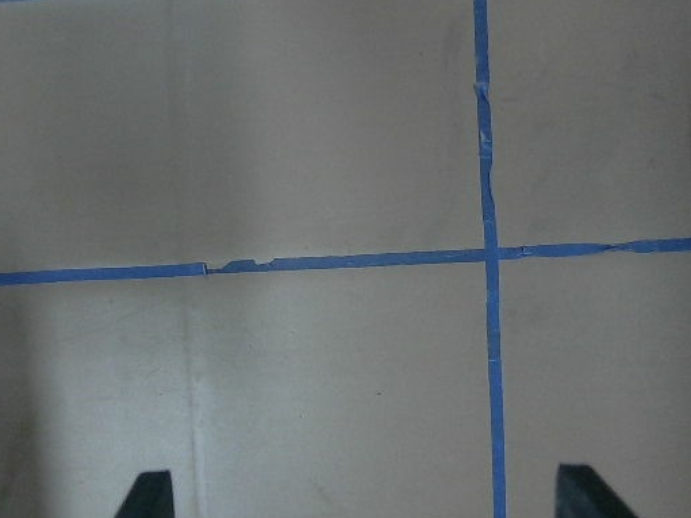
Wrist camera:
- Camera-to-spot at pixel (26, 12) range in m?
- 0.514 metres
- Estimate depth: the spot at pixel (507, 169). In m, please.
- 0.500 metres
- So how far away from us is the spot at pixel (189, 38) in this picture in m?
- 0.507 metres
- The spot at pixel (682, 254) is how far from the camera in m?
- 0.497 metres
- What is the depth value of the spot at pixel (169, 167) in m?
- 0.515 metres
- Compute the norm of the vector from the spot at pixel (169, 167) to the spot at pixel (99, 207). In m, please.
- 0.070 metres
